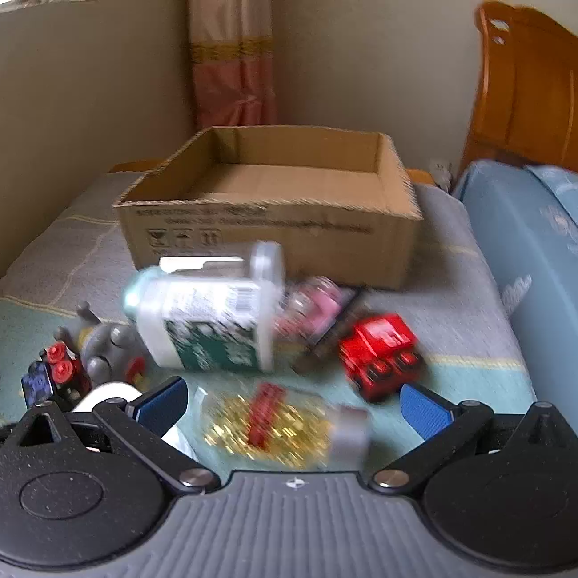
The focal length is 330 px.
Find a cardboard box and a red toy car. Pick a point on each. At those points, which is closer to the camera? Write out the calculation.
Cardboard box: at (329, 193), depth ≈ 39.5 cm
Red toy car: at (379, 356), depth ≈ 20.6 cm
Comparison: 20.6 < 39.5
Closer: red toy car
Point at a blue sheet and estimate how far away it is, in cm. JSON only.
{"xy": [576, 306], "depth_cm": 43.5}
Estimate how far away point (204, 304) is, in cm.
18.8
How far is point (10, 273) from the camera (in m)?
0.296
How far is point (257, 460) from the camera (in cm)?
16.6
